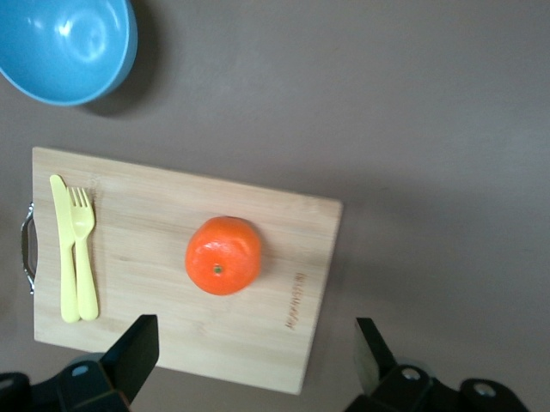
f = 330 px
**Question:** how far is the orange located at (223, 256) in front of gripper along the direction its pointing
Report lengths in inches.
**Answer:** The orange located at (223, 256) is 5.5 in ahead.

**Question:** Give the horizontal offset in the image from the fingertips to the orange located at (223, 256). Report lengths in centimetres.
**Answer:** Close to 4.0 cm to the left.

